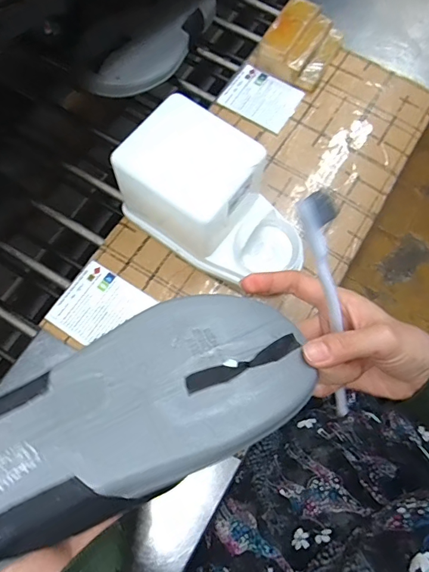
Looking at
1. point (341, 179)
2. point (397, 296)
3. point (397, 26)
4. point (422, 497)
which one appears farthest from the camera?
point (397, 296)

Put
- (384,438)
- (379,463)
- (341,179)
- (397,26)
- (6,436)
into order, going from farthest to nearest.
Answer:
(397,26), (341,179), (384,438), (379,463), (6,436)

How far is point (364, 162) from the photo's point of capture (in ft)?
1.649

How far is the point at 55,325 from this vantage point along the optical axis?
0.422 m

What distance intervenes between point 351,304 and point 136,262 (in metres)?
0.233

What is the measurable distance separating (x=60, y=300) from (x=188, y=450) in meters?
0.259

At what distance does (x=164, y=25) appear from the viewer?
55.3cm

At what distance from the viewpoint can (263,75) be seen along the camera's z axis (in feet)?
1.766

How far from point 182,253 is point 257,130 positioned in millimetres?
189

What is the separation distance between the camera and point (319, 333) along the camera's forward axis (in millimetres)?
312

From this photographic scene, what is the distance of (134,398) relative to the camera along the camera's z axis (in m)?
0.241

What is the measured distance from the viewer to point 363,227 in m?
0.472

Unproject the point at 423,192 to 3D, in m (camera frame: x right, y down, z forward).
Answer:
(0.700, -0.312, 1.423)

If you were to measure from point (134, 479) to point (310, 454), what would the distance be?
0.246 metres

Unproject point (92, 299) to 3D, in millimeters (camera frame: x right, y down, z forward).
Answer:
(-124, 14, 432)

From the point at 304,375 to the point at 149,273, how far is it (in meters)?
0.230

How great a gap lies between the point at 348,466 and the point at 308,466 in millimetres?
36

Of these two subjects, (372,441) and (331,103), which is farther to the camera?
(331,103)

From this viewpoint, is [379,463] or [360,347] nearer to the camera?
[360,347]

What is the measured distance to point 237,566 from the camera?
1.281 ft

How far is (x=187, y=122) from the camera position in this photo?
1.258 ft

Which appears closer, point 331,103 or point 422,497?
point 422,497

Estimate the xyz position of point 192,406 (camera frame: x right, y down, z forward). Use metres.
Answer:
(-0.012, 0.068, 0.240)
